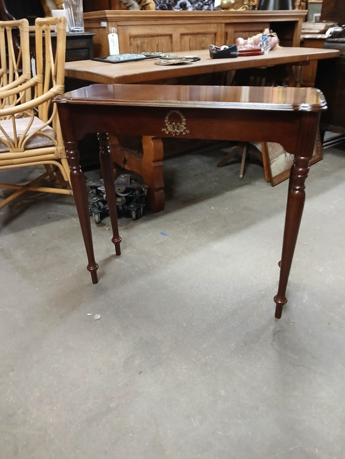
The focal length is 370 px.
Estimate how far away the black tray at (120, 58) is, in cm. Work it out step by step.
Edges: (91, 60), (157, 56)
Actual size ≈ 38.3 cm
Apparent size = √((157 − 91)² + (60 − 56)²) = 66 px
Distance = focal length × actual size ÷ apparent size = 370 × 38.3 ÷ 66 = 214.7 cm
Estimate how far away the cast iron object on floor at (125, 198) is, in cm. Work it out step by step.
Edges: (88, 199), (146, 199)
Actual size ≈ 33.2 cm
Apparent size = 146 − 88 = 58 px
Distance = focal length × actual size ÷ apparent size = 370 × 33.2 ÷ 58 = 211.8 cm
